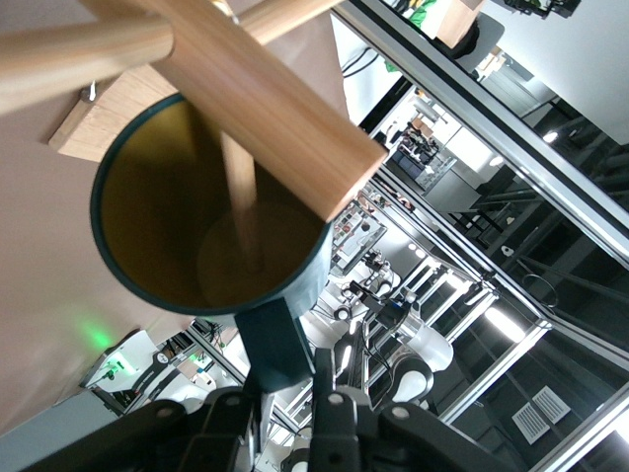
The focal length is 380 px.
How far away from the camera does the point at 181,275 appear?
16.1 cm

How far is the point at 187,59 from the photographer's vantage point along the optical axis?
0.098 m

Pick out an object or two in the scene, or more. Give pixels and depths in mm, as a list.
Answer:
- cup [210, 247]: 184 mm
- handle [275, 345]: 118 mm

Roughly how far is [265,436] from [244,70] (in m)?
0.122

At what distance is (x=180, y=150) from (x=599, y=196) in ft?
1.698

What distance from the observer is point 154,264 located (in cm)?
14.0

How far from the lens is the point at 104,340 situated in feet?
3.261

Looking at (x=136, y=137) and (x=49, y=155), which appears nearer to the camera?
(x=136, y=137)

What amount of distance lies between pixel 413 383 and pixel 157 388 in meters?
0.725

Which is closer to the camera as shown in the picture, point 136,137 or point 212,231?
point 136,137

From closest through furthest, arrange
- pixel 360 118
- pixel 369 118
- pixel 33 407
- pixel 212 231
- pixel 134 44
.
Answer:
pixel 134 44 < pixel 212 231 < pixel 33 407 < pixel 360 118 < pixel 369 118

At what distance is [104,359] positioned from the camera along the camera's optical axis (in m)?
1.056

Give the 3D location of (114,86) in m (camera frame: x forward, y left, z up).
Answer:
(0.392, 0.205, 0.153)

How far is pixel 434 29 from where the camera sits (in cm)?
155.5

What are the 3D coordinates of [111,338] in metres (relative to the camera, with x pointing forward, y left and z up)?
(1.026, 0.549, -0.276)

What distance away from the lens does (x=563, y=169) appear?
46.7 centimetres

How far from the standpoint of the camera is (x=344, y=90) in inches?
43.98

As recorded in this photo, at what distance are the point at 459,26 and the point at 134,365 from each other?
5.562 ft
